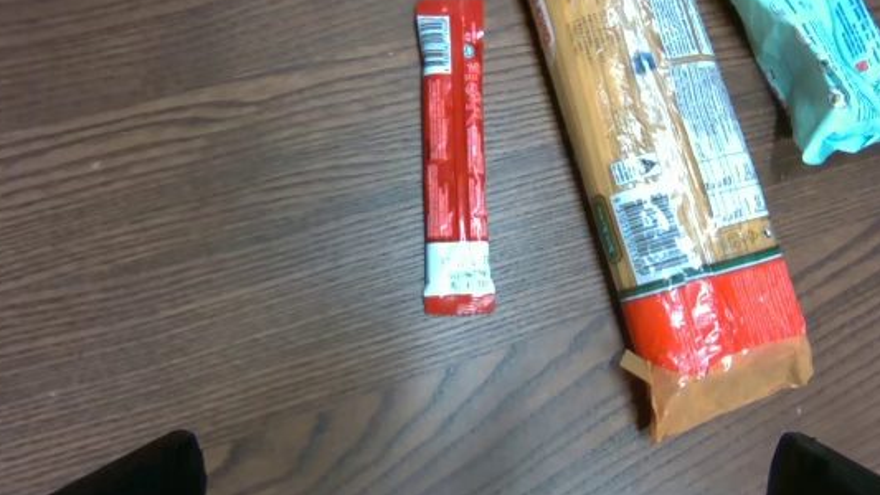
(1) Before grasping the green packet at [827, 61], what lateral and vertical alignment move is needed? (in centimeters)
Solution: right 17.4, then up 5.0
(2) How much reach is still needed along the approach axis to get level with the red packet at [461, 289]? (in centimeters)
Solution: 15.1
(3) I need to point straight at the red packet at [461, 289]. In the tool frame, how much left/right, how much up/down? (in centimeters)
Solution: left 0.8, then down 4.5
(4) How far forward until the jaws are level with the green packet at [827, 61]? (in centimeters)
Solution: 21.4
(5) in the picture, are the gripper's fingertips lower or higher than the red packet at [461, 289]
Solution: lower
